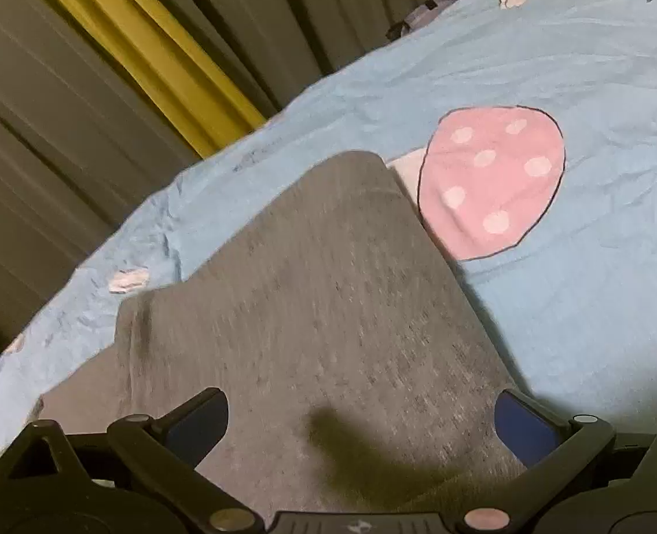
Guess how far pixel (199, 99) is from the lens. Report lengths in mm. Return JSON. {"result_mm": 1088}
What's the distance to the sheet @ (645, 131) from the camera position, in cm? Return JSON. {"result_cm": 19.5}
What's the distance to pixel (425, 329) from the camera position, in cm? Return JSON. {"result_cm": 17.7}
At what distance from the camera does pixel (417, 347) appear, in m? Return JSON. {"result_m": 0.175}
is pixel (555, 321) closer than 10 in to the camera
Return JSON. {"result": true}
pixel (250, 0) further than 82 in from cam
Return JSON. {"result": false}
